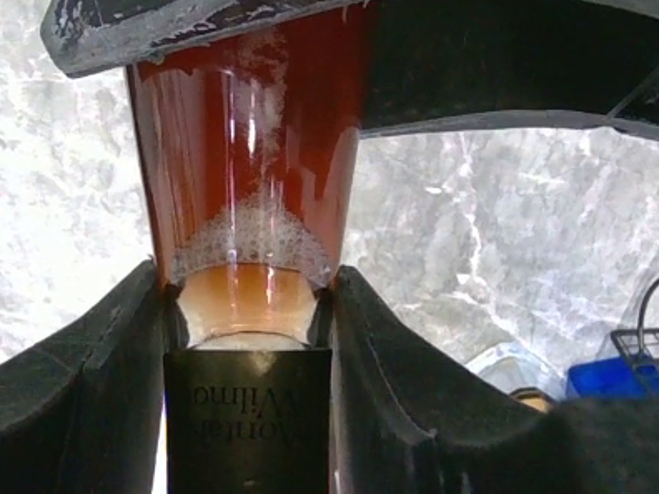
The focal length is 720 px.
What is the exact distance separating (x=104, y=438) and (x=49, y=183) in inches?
12.06

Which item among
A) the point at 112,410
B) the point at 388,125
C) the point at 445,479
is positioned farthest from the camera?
the point at 388,125

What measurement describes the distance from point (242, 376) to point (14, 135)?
274mm

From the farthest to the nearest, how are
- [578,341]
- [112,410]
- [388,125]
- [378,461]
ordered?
1. [578,341]
2. [388,125]
3. [112,410]
4. [378,461]

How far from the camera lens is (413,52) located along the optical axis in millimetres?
132

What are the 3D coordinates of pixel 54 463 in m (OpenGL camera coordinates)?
(-0.026, -0.020, -0.067)

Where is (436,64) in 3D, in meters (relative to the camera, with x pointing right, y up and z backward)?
(0.019, 0.034, -0.131)

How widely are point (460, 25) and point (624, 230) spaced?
355mm

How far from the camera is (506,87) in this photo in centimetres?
12.7

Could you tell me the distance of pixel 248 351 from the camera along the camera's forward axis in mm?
117

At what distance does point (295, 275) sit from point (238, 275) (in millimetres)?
10

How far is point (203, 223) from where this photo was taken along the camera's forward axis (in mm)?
122

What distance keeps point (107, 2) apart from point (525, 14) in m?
0.068

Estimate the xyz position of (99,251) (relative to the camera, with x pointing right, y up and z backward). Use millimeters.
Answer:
(-129, -3, -397)

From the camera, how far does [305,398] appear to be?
0.122 meters

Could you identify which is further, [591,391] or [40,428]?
[591,391]

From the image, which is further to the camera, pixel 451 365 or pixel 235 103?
pixel 235 103

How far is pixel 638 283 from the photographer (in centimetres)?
48.1

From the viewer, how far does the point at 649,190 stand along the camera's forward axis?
1.403 feet

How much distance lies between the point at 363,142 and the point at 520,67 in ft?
0.828

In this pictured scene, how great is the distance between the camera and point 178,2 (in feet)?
0.326

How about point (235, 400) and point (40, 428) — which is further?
point (235, 400)

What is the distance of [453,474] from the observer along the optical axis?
4.7cm
